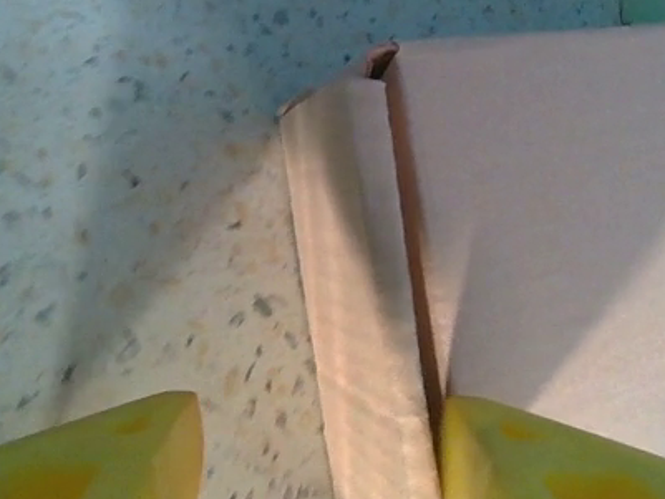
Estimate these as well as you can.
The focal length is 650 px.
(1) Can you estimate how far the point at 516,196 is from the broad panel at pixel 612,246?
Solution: The distance from the broad panel at pixel 612,246 to the point at 516,196 is 29 mm.
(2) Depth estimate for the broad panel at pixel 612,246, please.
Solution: The broad panel at pixel 612,246 sits 128 mm from the camera.
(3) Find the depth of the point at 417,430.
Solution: The distance from the camera to the point at 417,430 is 98 mm.
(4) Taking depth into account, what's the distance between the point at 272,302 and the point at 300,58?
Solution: The straight-line distance between the point at 272,302 and the point at 300,58 is 50 mm.
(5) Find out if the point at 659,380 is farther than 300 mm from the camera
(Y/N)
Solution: N
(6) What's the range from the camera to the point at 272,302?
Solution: From the lens, the point at 272,302 is about 124 mm away.
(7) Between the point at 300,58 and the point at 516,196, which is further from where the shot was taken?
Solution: Between the point at 516,196 and the point at 300,58, the greater distance from the camera belongs to the point at 300,58.
